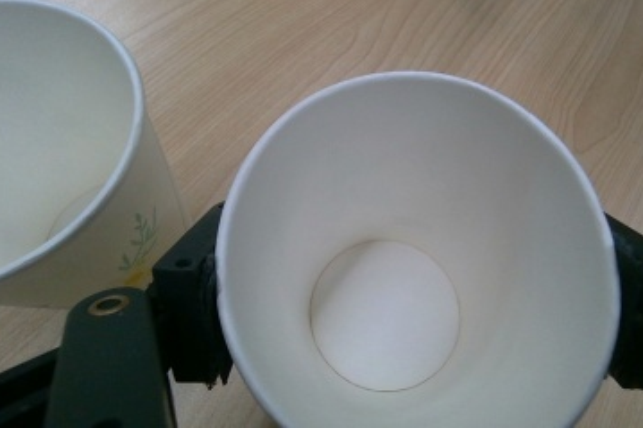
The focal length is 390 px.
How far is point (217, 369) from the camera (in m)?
0.072
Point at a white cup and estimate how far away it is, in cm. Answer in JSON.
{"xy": [420, 298], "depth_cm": 12.8}
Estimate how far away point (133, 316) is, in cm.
6.0
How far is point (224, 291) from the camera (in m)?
0.067
